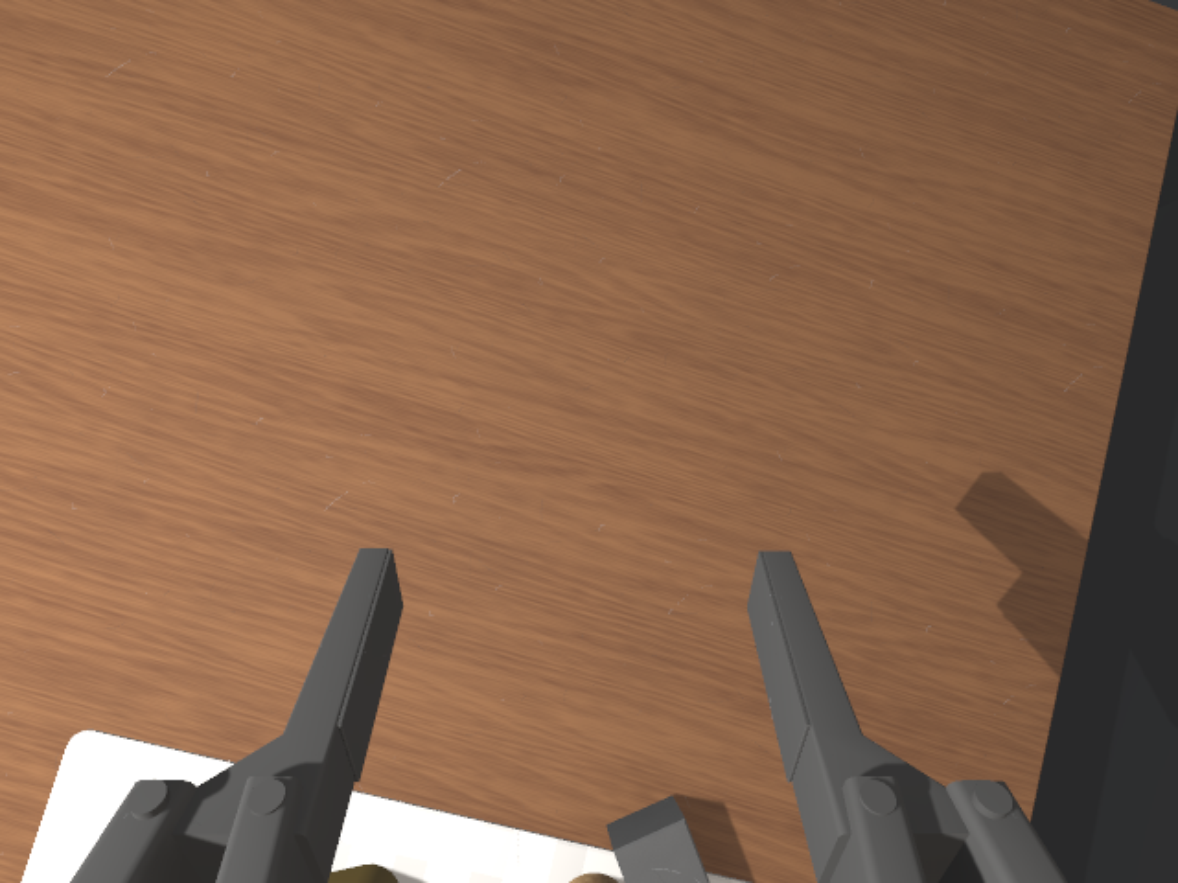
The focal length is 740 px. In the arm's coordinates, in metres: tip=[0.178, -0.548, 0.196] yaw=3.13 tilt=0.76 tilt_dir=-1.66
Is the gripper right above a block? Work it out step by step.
Block: at (656, 847)
Where the gripper would land if it went straight down: (542, 546)
Error right in the image: about 0.056 m
Error up in the image: about -0.143 m
Image right, in the arm's axes = (cos(yaw), sin(yaw)) = (cos(3.13), sin(3.13)) = (-1.000, 0.012)
Image up, in the arm's axes = (-sin(yaw), cos(yaw)) = (-0.012, -1.000)
Move = error right * image right + error up * image up = 0.056 * (-1.000, 0.012) + (-0.143) * (-0.012, -1.000) = (-0.054, 0.144) m
Goal = tip + move = (0.178, -0.548) + (-0.054, 0.144) = (0.124, -0.404) m
Length of the move = sqrt((-0.054)^2 + 0.144^2) = 0.154 m
Lined up (within 0.02 m)? 0.154 >= 0.02, so no
